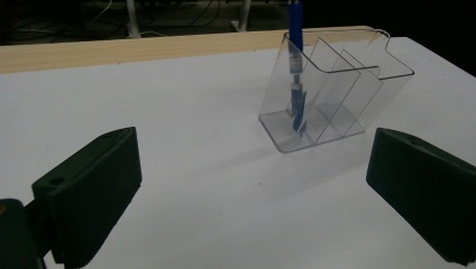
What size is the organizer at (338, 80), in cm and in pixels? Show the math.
True span ≈ 13.4 cm
Edge pixels: (266, 93), (401, 87)
Apparent span = sqrt((401 - 266)^2 + (93 - 87)^2) = 135 px
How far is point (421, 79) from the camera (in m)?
0.413
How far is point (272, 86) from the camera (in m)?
0.242
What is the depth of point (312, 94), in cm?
19.4
